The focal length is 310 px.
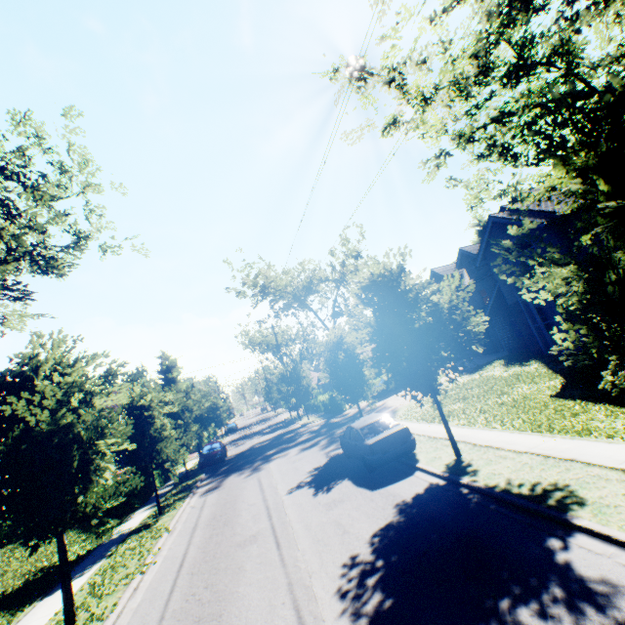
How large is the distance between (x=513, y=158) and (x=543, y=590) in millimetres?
11888

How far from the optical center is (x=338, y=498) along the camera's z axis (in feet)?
32.8

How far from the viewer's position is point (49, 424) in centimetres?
750

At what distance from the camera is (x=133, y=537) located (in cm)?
1260

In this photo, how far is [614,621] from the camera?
366 centimetres

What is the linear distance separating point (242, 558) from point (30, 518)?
524 cm

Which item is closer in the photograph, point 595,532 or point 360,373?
point 595,532

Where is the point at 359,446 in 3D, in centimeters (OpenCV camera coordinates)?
(177, 501, 1166)

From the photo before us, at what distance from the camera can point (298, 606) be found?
5.65m

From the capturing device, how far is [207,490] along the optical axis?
1723cm

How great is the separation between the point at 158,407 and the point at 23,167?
12157 millimetres

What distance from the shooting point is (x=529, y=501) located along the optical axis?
632 cm

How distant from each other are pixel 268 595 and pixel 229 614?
2.51 ft

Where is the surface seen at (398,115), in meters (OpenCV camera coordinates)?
(2.80, -6.39, 10.14)

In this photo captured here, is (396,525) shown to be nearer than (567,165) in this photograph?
No

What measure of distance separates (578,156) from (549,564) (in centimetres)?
615

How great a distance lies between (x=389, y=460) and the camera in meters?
10.8

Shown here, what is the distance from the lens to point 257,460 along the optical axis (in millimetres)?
21156

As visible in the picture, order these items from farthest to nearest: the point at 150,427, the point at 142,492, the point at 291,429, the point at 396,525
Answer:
the point at 291,429 > the point at 142,492 > the point at 150,427 > the point at 396,525

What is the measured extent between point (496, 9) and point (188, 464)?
35.9 meters

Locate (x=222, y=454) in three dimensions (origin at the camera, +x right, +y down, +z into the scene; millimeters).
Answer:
(-7105, 11175, 24578)

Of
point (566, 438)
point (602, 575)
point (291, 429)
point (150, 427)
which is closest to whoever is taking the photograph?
point (602, 575)
